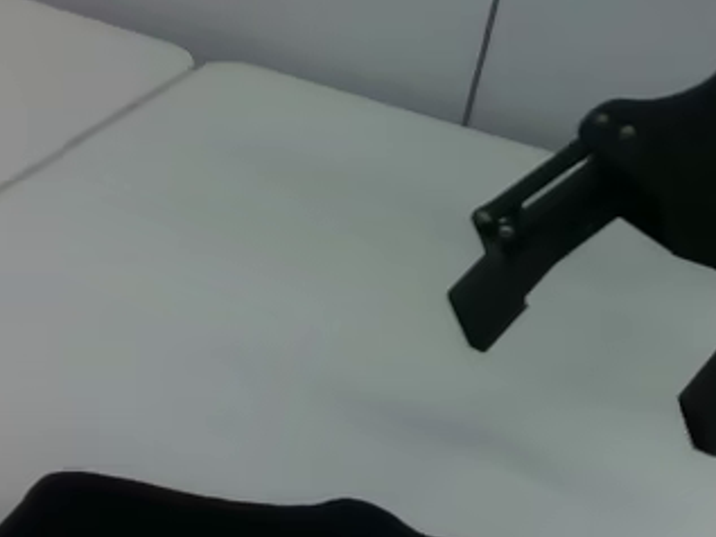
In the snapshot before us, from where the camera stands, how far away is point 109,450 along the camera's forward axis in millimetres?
476

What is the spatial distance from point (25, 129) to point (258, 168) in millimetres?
120

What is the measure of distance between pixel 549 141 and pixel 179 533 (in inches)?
19.08

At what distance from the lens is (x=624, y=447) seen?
54.8 centimetres

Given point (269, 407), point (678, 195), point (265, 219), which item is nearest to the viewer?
point (678, 195)

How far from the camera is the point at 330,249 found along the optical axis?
0.655m

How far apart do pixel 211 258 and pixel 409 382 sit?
119 millimetres

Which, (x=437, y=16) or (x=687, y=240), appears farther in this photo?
(x=437, y=16)

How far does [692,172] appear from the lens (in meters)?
0.396

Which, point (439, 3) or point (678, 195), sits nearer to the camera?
point (678, 195)

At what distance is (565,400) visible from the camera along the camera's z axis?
22.48 inches

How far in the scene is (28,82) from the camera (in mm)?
760

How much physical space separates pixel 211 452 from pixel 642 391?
0.203 meters

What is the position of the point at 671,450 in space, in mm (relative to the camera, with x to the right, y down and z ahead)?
(126, 73, 553)

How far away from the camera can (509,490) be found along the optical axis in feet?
1.657

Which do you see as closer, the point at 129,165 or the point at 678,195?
the point at 678,195

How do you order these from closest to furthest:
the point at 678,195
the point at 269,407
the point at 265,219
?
the point at 678,195 → the point at 269,407 → the point at 265,219

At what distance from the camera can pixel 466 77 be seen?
852mm

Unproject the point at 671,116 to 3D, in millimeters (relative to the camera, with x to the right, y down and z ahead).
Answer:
(93, -45, 412)

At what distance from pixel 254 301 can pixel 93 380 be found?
101 mm

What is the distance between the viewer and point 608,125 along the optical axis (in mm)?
420

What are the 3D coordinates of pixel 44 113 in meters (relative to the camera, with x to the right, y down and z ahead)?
(-0.166, -0.082, 0.726)

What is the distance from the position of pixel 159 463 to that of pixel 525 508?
0.435 ft
